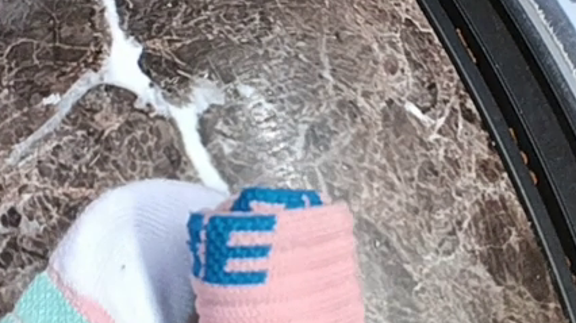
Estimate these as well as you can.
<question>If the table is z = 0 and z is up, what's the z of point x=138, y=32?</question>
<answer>0.0 cm.</answer>
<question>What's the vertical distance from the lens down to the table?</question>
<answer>12.0 cm.</answer>
